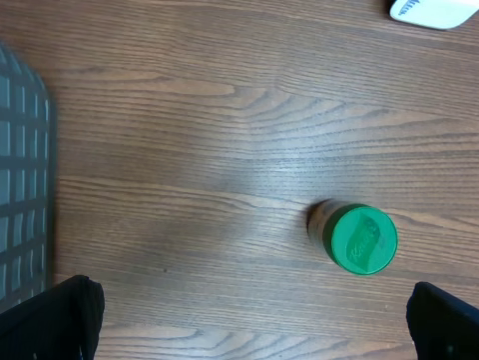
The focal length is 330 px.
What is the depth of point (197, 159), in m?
0.369
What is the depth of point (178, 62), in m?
0.364
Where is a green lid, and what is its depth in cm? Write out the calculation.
Location: (365, 234)
Endpoints: (356, 273), (372, 208)
Span in pixels = √((372 - 356)² + (273 - 208)²) = 67 px
Physical span ≈ 6.2 cm
Distance from the camera = focal length · physical span / span in pixels = 330 · 6.2 / 67 = 30.5 cm
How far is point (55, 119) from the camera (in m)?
0.345
